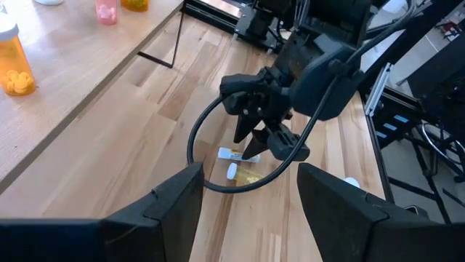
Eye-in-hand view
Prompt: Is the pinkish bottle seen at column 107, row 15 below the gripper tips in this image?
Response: No.

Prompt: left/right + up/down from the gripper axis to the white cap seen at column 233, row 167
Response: Left by 1.2 cm and down by 13.2 cm.

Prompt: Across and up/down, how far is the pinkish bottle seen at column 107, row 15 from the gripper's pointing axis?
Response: Left by 16.8 cm and up by 9.3 cm.

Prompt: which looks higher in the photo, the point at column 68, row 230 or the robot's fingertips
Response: The robot's fingertips.

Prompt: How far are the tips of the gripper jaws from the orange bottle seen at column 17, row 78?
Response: 21.5 cm.

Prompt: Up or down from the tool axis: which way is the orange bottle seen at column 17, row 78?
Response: Up.

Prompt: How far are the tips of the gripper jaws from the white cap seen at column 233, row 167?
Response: 28.6 cm.

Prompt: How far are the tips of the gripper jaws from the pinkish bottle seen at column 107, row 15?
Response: 29.4 cm.

